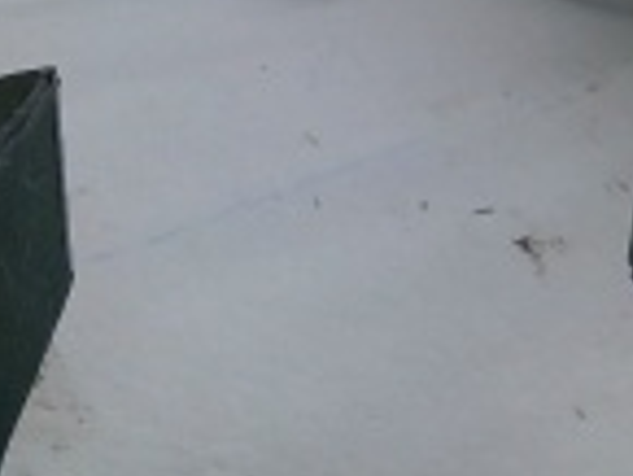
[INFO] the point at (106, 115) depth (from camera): 23 centimetres
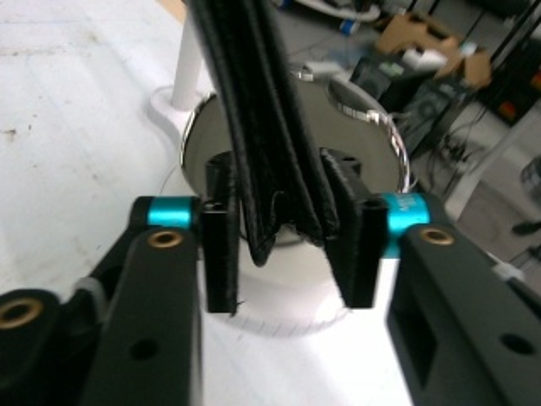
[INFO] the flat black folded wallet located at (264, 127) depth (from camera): 9 centimetres
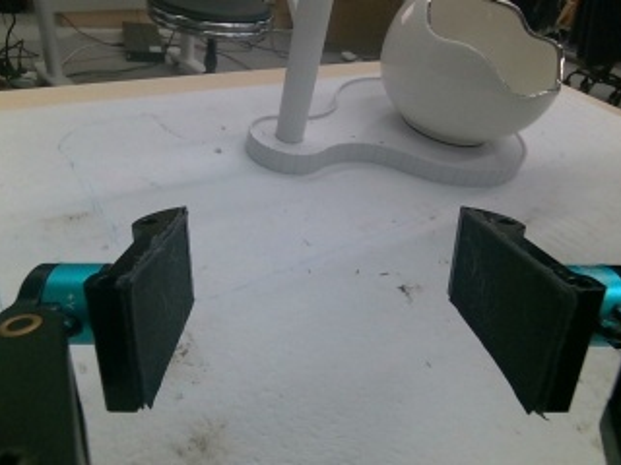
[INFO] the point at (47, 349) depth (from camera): 6 centimetres
